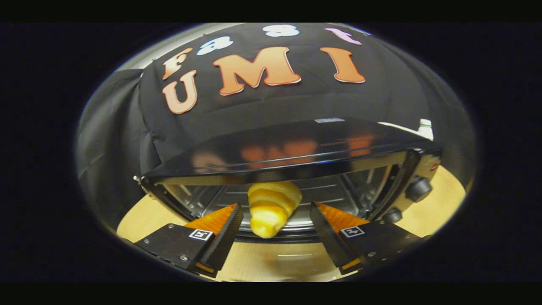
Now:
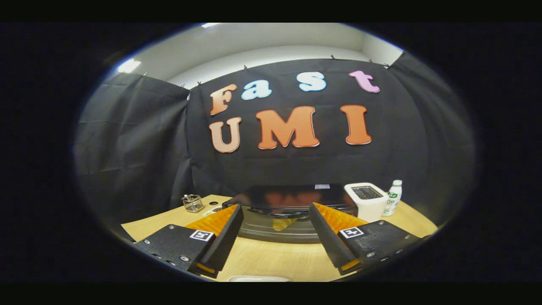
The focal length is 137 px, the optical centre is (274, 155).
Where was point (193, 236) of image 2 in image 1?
on the gripper
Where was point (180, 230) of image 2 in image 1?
on the gripper
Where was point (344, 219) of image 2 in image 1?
on the gripper
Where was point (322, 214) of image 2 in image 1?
on the gripper
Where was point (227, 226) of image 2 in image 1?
on the gripper
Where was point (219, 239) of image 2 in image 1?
on the gripper
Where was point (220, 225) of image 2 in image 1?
on the gripper
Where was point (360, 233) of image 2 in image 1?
on the gripper
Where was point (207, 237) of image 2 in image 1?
on the gripper
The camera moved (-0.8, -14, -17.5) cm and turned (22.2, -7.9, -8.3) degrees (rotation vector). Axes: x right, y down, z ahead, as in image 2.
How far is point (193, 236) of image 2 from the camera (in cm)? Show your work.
Match in image 1: it moves with the camera, so can't triangulate
Depth by eye ≈ 6.2 cm
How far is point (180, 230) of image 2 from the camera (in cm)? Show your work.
Match in image 1: it moves with the camera, so can't triangulate
Depth by eye ≈ 6.4 cm
